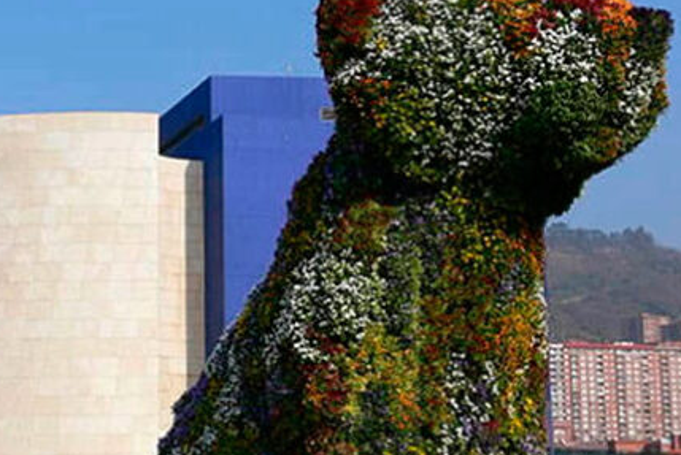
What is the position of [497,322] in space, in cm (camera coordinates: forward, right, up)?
(1516, 168, -102)

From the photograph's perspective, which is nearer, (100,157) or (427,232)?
(427,232)

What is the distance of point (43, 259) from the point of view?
3861cm

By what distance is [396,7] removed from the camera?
15.4 metres

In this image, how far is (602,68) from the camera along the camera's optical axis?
1503 centimetres

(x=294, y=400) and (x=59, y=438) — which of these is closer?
(x=294, y=400)

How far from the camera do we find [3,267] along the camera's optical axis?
3860 centimetres

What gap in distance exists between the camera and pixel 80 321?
38430mm

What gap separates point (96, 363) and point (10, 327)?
8.41 ft

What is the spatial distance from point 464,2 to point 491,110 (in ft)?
4.04

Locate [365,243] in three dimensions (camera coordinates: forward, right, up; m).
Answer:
(15.17, 0.27, -0.17)

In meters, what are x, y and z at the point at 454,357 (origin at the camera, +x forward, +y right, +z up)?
(15.19, 1.23, -1.40)

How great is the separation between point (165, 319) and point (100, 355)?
2.54m

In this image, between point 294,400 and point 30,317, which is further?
point 30,317

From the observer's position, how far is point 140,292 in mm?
39337

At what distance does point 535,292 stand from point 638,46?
2875mm

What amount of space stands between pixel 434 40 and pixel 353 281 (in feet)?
9.04

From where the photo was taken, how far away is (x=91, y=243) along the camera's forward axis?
38980 mm

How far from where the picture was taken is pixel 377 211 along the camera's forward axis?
15.4 meters

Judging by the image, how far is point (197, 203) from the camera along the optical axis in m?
41.7

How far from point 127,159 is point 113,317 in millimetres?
4622
